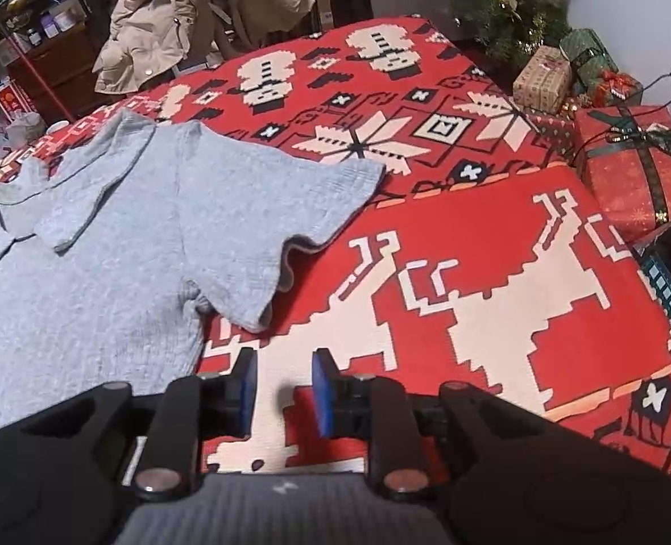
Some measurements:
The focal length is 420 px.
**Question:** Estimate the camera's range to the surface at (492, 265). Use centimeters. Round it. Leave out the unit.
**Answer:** 21

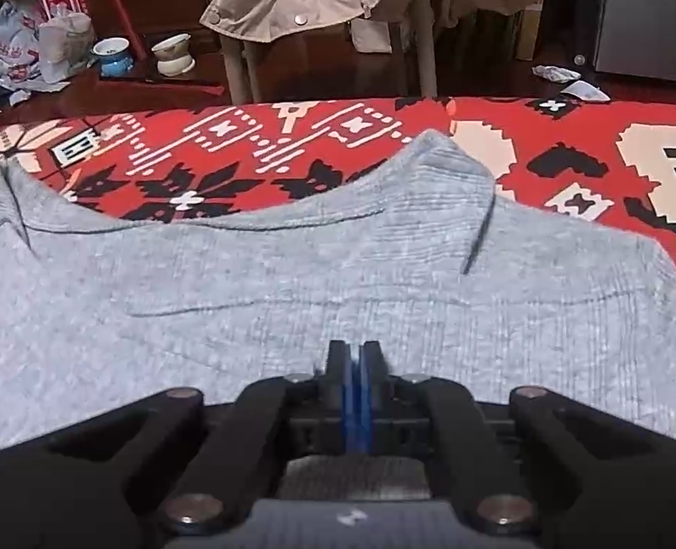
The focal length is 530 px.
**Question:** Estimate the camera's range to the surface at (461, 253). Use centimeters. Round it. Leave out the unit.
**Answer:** 20

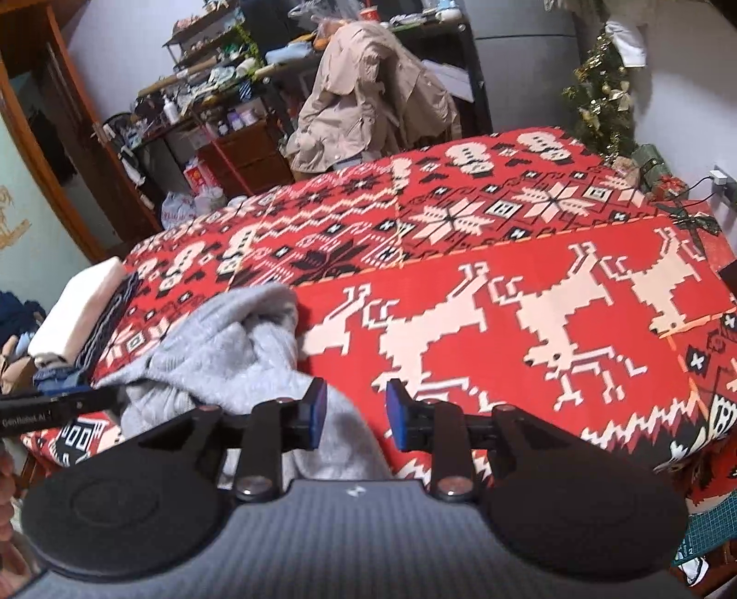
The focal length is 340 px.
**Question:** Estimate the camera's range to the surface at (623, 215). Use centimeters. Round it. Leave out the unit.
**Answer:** 28

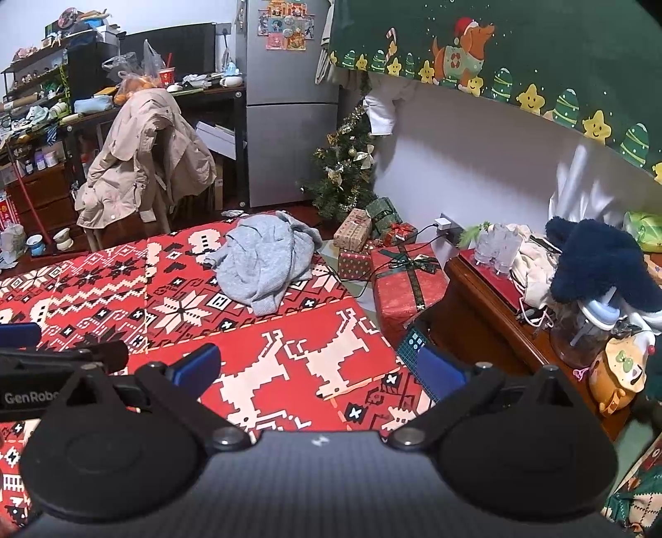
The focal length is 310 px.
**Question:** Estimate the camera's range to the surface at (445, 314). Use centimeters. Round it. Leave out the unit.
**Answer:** 66

